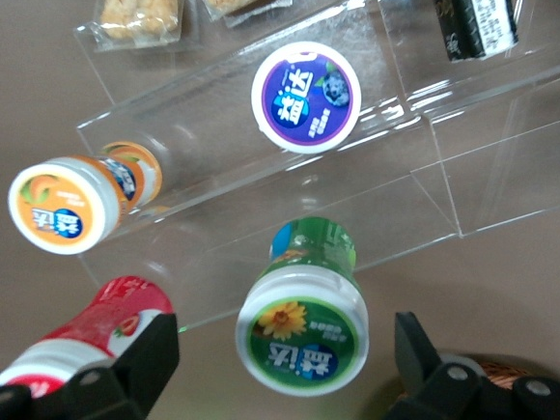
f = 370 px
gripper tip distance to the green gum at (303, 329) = 1 centimetre
